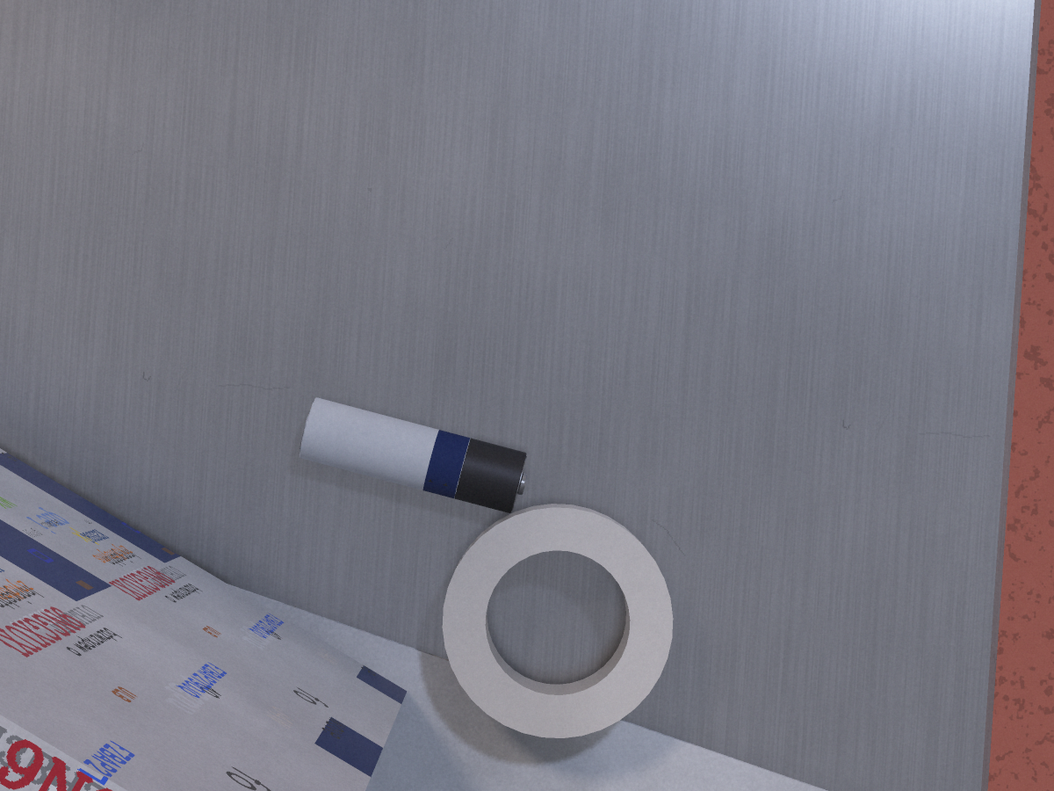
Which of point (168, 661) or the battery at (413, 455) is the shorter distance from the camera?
Point (168, 661) sits closer.
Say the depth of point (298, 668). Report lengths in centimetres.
Depth: 45.4 cm.
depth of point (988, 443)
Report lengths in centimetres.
Estimated at 51.1 cm.
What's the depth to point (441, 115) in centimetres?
I'd say 51.1 cm.
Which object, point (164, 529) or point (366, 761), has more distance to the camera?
Point (164, 529).
